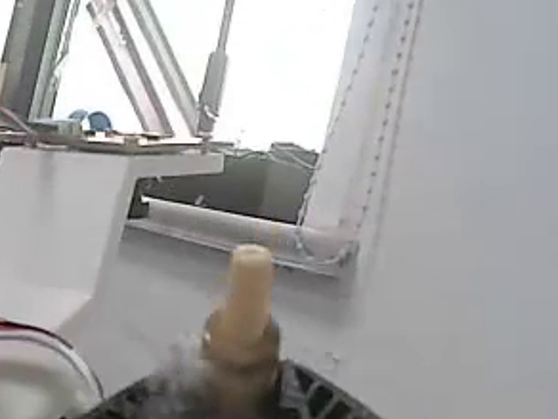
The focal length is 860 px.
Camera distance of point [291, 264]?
About 0.604 m
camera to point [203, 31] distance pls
About 0.973 m
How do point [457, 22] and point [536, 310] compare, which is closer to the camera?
Point [536, 310]
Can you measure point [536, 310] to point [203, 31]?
About 0.597 m
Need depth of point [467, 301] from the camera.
About 0.520 m
